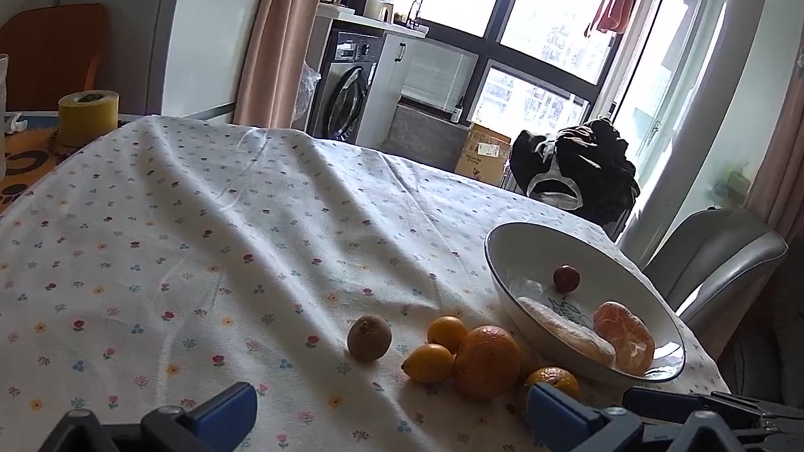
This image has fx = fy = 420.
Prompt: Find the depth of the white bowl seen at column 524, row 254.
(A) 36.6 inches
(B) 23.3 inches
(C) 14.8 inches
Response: (C)

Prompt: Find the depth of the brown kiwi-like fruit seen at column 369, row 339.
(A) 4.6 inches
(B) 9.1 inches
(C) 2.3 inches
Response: (B)

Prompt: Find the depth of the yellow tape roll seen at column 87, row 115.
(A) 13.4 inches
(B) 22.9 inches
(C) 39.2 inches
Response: (A)

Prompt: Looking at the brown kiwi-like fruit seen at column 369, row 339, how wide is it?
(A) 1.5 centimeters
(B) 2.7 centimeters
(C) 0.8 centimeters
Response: (B)

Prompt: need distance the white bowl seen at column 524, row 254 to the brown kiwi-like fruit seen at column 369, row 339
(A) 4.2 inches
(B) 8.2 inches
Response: (B)

